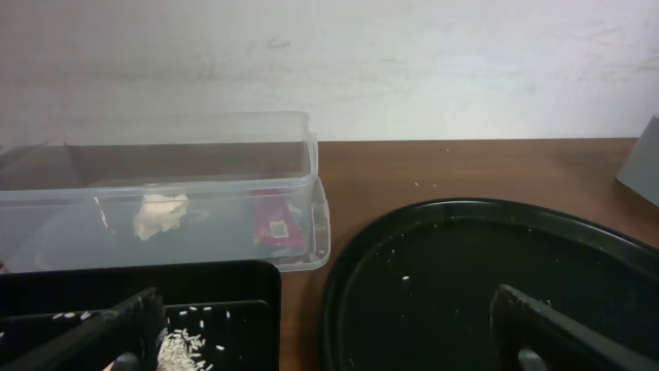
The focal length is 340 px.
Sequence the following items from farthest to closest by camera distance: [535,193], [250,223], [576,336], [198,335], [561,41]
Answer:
[561,41], [535,193], [250,223], [198,335], [576,336]

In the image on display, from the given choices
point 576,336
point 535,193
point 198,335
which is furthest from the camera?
point 535,193

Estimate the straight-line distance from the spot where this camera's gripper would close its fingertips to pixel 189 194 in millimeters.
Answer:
217

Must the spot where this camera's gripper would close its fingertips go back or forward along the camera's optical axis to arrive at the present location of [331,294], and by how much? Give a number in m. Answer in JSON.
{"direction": "forward", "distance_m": 0.193}

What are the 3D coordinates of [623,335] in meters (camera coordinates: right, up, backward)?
(0.243, -0.123, -0.275)

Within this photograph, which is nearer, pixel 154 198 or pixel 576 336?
pixel 576 336

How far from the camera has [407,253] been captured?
35.6cm

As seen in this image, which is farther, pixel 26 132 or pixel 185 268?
pixel 26 132

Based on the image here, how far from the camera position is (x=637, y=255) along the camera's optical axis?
13.48 inches

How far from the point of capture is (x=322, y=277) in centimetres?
32.9

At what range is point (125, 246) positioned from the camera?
30.9 cm

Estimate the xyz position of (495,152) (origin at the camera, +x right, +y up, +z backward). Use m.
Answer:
(0.296, 0.062, -0.596)

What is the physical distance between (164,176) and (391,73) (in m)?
0.40

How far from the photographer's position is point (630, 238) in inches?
13.85

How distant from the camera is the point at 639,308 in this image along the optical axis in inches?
11.71

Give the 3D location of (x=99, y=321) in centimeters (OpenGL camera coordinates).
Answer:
(-5.0, -2.9, -7.2)

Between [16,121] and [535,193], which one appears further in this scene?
[16,121]

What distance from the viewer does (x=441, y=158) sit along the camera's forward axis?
56.7cm

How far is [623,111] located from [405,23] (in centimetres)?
46.6

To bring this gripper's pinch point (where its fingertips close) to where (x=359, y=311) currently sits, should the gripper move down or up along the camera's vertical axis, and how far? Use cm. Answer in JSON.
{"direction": "down", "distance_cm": 7.5}

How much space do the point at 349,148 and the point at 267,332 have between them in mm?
380

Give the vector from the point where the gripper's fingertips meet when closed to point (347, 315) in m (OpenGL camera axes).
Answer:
(0.016, -0.077, -0.192)

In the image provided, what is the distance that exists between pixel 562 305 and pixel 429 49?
0.43 metres

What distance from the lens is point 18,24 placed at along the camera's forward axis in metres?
0.50

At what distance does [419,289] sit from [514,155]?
39.1 centimetres

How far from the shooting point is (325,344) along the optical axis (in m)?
0.25

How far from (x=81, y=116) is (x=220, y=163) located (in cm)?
31.4
